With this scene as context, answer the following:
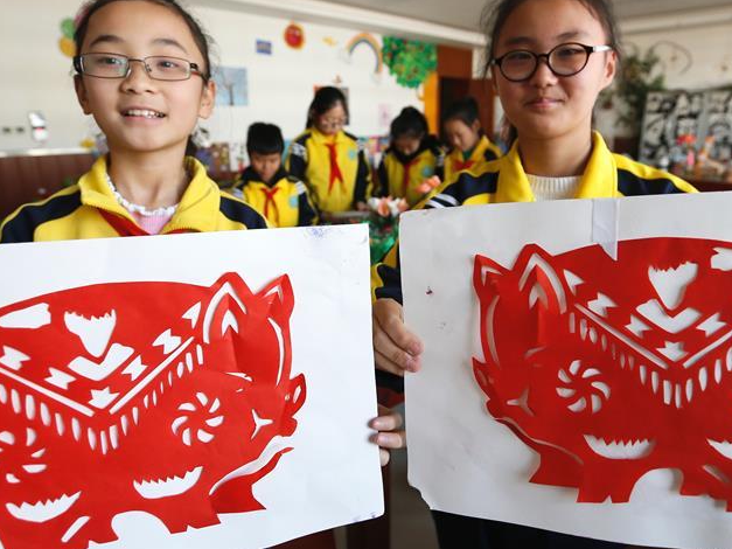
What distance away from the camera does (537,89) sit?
66 centimetres

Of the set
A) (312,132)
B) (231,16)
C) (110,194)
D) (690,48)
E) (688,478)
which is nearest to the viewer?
(688,478)

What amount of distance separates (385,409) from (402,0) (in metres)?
5.14

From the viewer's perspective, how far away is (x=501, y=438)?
1.90ft

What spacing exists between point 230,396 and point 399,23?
5.86 m

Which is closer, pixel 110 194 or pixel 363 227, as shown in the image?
pixel 363 227

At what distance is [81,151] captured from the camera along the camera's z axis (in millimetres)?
3964

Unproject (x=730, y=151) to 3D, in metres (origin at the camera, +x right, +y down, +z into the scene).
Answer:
(4.73, -1.60, 5.68)

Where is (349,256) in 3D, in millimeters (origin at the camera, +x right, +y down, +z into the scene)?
(-19, -23, 573)

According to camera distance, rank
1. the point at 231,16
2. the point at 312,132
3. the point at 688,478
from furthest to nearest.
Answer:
the point at 231,16
the point at 312,132
the point at 688,478

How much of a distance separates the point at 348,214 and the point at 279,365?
1.53m

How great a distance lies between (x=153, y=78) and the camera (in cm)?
69

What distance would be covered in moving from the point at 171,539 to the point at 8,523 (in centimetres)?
17

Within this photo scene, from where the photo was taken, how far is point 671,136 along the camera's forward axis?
20.0ft

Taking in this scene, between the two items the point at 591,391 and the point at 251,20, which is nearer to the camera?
the point at 591,391

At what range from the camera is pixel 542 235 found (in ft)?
1.73

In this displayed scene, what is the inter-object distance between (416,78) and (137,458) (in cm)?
664

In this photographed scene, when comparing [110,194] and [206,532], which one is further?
[110,194]

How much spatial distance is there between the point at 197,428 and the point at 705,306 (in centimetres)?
60

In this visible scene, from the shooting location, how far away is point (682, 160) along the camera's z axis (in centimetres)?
493

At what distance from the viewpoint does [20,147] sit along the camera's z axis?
372cm

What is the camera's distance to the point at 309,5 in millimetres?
4650

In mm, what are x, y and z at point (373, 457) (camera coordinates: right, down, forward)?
(11, 232, 601)
